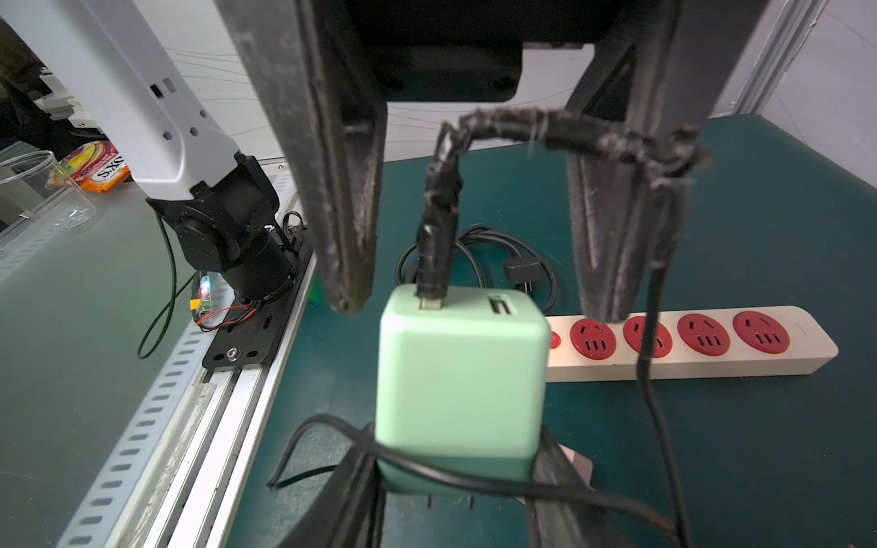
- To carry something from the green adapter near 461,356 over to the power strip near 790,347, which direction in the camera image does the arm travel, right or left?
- Right.
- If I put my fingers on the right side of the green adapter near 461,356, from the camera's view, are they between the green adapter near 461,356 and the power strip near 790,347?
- Yes.
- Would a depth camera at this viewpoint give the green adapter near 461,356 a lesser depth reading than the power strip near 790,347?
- Yes.
